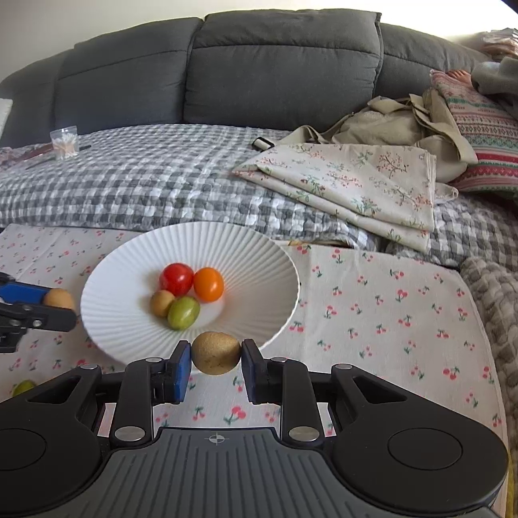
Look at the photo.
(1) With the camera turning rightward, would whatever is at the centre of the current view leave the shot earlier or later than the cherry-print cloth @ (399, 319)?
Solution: earlier
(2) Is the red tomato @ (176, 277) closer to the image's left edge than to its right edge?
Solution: yes
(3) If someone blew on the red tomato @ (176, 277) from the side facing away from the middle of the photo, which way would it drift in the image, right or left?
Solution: right
